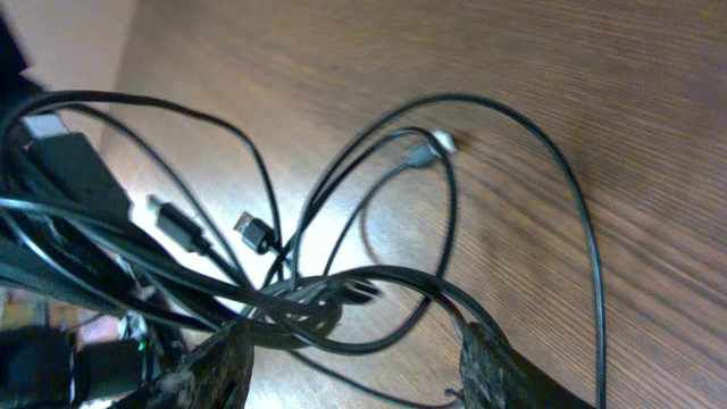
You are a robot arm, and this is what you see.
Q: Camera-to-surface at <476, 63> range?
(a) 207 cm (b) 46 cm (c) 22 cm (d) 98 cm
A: (c)
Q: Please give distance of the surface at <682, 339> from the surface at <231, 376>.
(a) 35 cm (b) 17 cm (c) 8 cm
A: (b)
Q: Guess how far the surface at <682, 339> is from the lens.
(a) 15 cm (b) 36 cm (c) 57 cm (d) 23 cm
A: (a)
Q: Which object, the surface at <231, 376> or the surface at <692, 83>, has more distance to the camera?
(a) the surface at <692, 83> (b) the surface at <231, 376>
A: (a)
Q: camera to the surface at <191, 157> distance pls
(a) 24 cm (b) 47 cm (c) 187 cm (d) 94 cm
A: (b)
